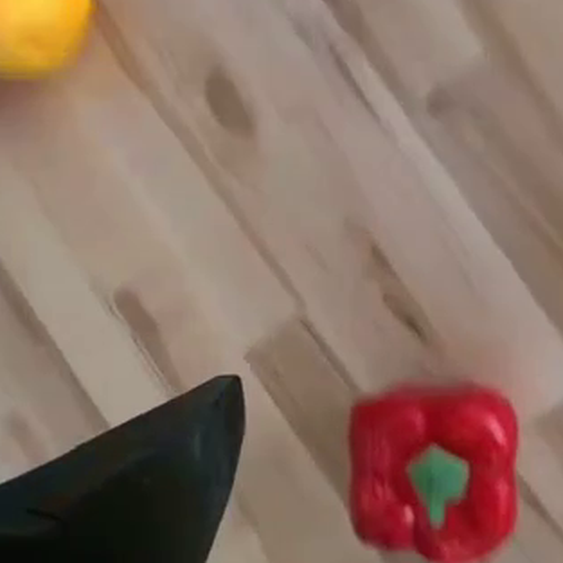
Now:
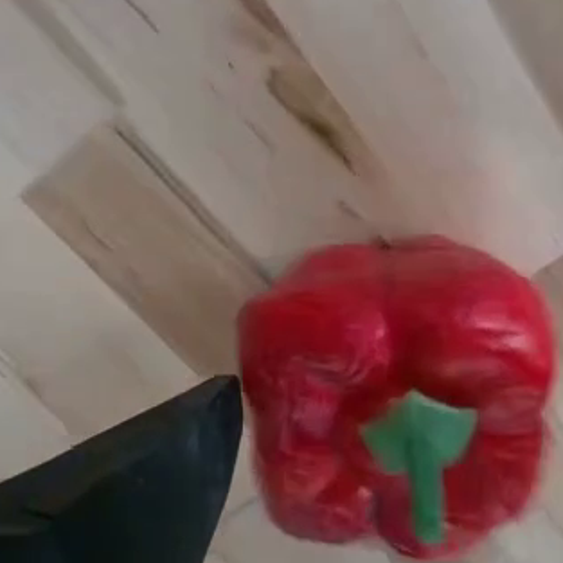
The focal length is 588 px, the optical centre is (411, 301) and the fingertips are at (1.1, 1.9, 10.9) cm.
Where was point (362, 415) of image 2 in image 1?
[407, 461]
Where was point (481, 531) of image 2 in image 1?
[476, 551]
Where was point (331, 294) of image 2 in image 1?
[395, 397]
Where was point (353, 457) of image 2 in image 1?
[401, 483]
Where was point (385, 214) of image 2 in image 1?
[444, 370]
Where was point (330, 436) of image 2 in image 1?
[390, 473]
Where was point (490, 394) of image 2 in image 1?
[477, 454]
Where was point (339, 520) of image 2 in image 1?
[391, 528]
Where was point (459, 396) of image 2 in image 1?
[460, 453]
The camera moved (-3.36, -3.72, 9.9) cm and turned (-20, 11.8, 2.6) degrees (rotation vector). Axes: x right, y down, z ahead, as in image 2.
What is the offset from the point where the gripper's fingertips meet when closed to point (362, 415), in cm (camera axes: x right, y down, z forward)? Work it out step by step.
Same point in image 1: (407, 461)
Lens distortion: small
With the camera's turn undone = (407, 461) rotated by (20, -11.8, -2.6) degrees = (288, 255)
Shift in y = 255 - 415 = -160 px
Pixels from centre = 255 - 301 = -46 px
Depth = (focal length * move down - pixels from centre * move ahead) / shift = (588 * (-3.72) - (-46) * 9.9) / (-160) = (-2187.36 - (-455.4)) / (-160) = -1731.96 / (-160) = 10.8 cm
Right of the camera = (x - centre x) * depth / focal length = (362 - 411) * 10.8 / 588 = -0.9 cm
Down from the camera = (y - centre y) * depth / focal length = (415 - 301) * 10.8 / 588 = 2.1 cm
Offset = (right, down, depth) - fingertips = (-0.9, 2.1, 10.8) - (1.1, 1.9, 10.9) = (-2.0, 0.2, -0.1) cm
Is that point where the fingertips would close? yes
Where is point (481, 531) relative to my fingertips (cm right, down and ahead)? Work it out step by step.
Same point in image 1: (476, 551)
Lens distortion: small
With the camera's turn undone = (476, 551) rotated by (20, -11.8, -2.6) degrees = (359, 331)
Shift in y = 331 - 531 = -200 px
Pixels from centre = 331 - 301 = 30 px
Depth = (focal length * move down - pixels from centre * move ahead) / shift = (588 * (-3.72) - 30 * 9.9) / (-200) = (-2187.36 - 297) / (-200) = -2484.36 / (-200) = 12.4 cm
Right of the camera = (x - centre x) * depth / focal length = (481 - 411) * 12.4 / 588 = 1.5 cm
Down from the camera = (y - centre y) * depth / focal length = (531 - 301) * 12.4 / 588 = 4.9 cm
Offset = (right, down, depth) - fingertips = (1.5, 4.9, 12.4) - (1.1, 1.9, 10.9) = (0.4, 3.0, 1.5) cm
Is that point where the fingertips would close? no
